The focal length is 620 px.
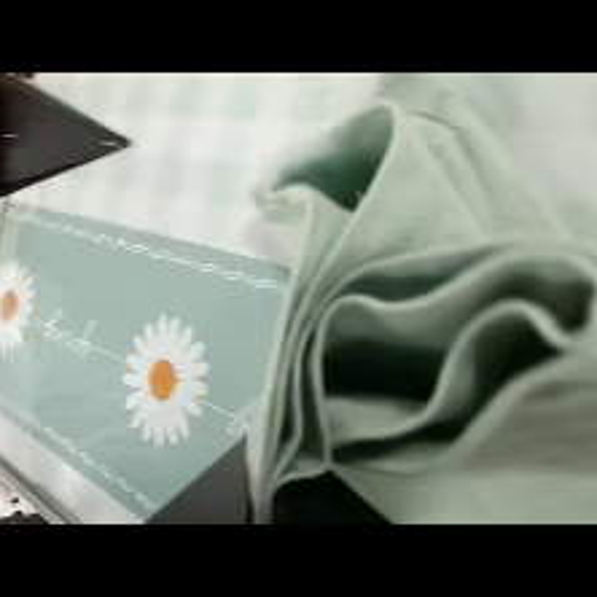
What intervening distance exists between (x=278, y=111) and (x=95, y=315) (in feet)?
0.995

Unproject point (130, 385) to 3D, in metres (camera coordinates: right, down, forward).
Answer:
(-0.172, 0.089, 0.617)

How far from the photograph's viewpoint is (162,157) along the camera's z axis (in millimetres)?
631

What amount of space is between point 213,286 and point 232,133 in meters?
0.141

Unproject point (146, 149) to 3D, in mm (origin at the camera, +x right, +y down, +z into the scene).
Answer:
(-160, -157, 648)

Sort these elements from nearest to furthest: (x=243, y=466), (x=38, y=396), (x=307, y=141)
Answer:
(x=243, y=466) → (x=307, y=141) → (x=38, y=396)

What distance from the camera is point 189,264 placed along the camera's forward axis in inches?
23.09

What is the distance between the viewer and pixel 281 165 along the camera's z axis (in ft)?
1.732

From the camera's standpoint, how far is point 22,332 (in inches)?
29.83

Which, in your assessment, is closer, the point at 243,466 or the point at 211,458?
the point at 243,466

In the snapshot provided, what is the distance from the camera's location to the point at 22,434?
2.390ft

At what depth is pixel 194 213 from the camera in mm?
590

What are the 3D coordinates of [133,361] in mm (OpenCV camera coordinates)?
(-169, 65, 620)

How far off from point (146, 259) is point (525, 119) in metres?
0.379

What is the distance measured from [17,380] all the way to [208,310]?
34.2 cm

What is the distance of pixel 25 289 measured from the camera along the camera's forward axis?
76.7cm

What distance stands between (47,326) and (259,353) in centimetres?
34.1

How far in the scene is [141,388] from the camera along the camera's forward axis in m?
0.606

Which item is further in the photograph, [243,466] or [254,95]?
[254,95]

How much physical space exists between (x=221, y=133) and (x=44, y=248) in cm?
31.1

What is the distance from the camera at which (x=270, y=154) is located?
538mm

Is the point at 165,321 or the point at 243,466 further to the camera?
the point at 165,321

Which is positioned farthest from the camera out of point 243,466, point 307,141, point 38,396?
point 38,396
